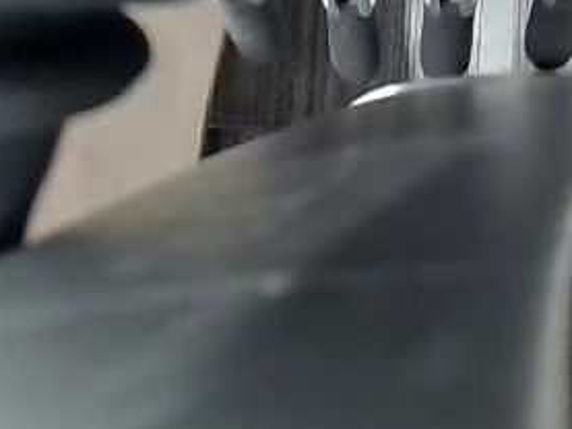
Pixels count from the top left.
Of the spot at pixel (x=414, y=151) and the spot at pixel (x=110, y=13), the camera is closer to the spot at pixel (x=110, y=13).
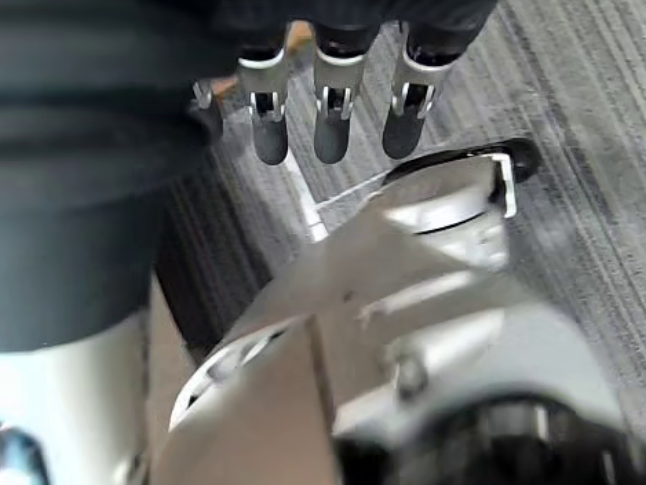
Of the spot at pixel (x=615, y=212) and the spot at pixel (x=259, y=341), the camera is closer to the spot at pixel (x=259, y=341).
